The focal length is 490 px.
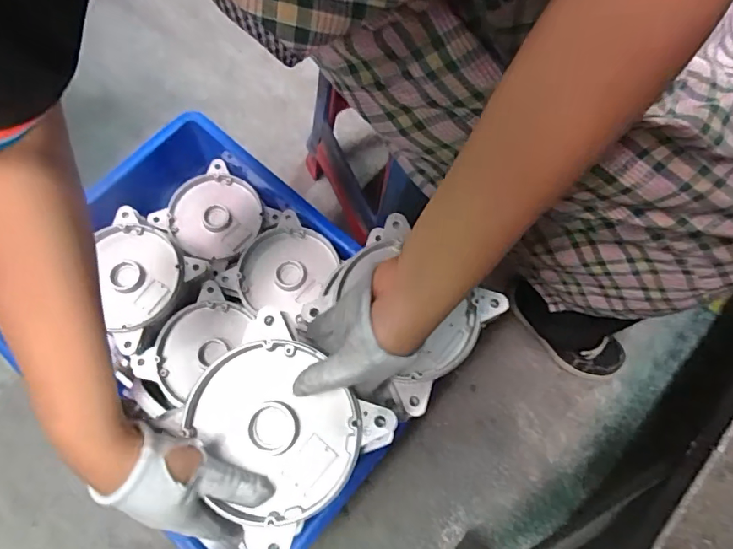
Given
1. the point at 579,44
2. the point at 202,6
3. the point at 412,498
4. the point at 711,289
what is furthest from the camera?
the point at 202,6

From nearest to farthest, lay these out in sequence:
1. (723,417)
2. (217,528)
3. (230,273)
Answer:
1. (217,528)
2. (723,417)
3. (230,273)

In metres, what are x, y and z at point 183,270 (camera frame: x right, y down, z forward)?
(-0.238, -0.006, 0.625)

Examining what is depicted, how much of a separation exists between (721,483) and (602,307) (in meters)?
0.25

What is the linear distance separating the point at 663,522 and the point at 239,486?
0.37 meters

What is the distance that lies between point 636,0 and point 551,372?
803mm

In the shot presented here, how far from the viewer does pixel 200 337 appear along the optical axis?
63.9cm

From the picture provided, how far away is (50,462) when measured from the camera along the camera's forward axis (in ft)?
2.81

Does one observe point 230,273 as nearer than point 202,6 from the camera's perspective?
Yes

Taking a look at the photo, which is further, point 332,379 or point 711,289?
point 711,289

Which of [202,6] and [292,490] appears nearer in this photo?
[292,490]

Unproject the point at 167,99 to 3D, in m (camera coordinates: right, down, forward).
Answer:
(-0.468, -0.412, 1.125)

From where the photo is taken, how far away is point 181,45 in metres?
1.16

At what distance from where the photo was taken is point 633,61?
0.23 metres

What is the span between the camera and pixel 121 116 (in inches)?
40.68

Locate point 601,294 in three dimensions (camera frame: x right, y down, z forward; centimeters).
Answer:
(29.8, 2.6, 63.6)

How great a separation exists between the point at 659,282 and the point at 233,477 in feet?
1.62

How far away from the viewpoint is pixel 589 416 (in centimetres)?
92.6

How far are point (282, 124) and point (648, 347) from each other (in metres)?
0.89

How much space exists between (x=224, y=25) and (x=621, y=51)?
3.697ft

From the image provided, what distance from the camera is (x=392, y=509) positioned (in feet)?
2.81

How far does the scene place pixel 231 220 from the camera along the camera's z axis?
745mm

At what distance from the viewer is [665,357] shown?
0.97m
